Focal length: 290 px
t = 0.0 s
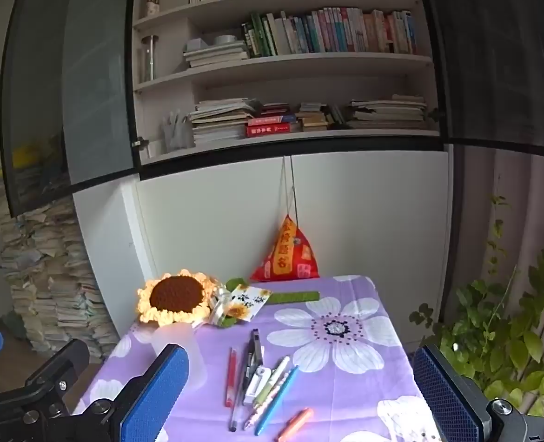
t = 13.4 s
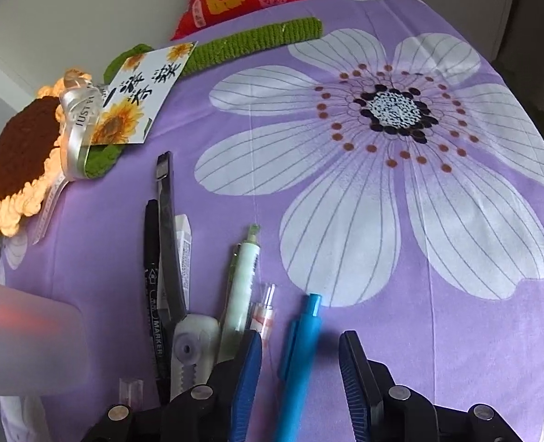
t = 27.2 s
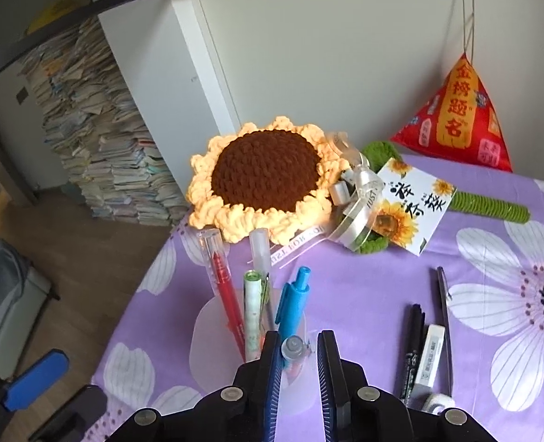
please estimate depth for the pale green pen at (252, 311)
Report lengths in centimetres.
roughly 15.2 cm
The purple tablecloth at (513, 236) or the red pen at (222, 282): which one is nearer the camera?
the red pen
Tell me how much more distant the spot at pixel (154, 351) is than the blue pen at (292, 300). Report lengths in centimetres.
roughly 12.5 cm
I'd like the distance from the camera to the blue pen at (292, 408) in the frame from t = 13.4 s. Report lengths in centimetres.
roughly 10.9 cm
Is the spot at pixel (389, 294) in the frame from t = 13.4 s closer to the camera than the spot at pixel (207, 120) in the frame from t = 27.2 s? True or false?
true
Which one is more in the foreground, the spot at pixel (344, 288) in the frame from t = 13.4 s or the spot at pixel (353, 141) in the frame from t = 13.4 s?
the spot at pixel (344, 288) in the frame from t = 13.4 s
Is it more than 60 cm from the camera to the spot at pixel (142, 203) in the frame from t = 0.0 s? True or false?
true
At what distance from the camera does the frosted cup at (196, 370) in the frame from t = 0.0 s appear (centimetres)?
roughly 40.1 cm
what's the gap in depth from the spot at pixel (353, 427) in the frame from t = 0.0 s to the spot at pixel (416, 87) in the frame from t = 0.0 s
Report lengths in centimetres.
roughly 62.6 cm
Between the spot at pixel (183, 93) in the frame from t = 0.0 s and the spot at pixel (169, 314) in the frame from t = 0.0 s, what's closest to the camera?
the spot at pixel (169, 314) in the frame from t = 0.0 s
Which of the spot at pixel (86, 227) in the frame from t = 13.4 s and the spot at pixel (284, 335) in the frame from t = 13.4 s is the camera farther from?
the spot at pixel (86, 227) in the frame from t = 13.4 s
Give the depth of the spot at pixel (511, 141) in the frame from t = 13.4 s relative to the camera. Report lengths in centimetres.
roughly 13.4 cm
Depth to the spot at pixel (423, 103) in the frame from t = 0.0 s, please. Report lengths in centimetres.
roughly 87.4 cm
